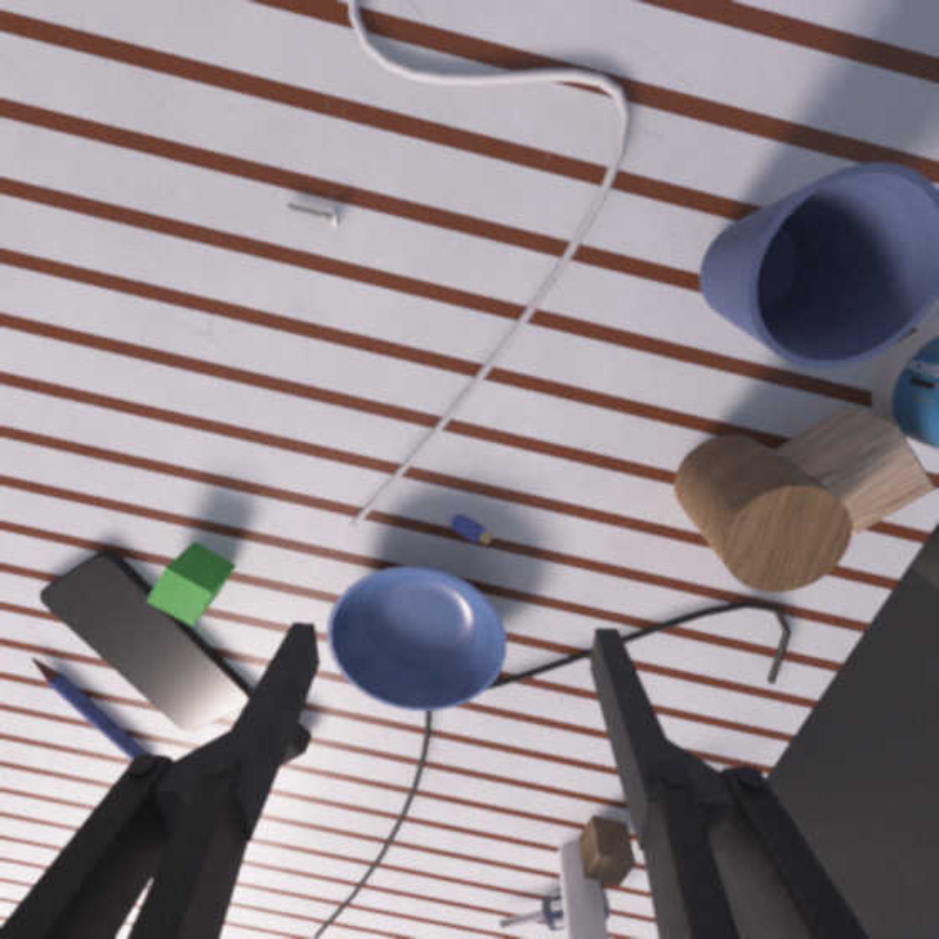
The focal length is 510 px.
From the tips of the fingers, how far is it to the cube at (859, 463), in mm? 226 mm away.
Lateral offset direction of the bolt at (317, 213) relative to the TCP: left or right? Left, judging by the image.
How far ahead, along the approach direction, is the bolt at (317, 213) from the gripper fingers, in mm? 167 mm ahead.
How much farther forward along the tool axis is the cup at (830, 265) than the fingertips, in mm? The cup at (830, 265) is 137 mm ahead.
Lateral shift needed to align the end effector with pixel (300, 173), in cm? Looks like 8.1 cm to the left.
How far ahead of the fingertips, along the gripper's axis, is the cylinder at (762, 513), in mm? Roughly 91 mm ahead of the tips.
